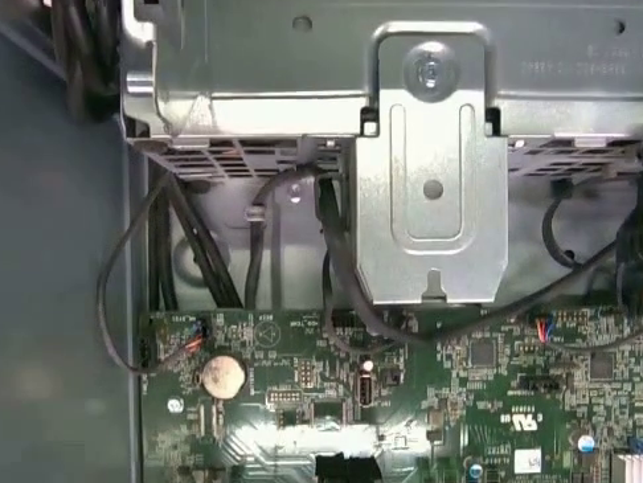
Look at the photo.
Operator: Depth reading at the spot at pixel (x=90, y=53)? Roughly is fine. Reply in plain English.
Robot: Looks like 0.16 meters.
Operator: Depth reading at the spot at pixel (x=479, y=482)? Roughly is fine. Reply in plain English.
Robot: Looks like 0.24 meters.
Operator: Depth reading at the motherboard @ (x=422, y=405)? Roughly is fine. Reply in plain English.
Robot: Looks like 0.25 meters.
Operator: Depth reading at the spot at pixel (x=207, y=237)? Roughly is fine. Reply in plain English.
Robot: Looks like 0.26 meters.
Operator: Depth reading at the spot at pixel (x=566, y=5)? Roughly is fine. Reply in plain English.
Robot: Looks like 0.17 meters.
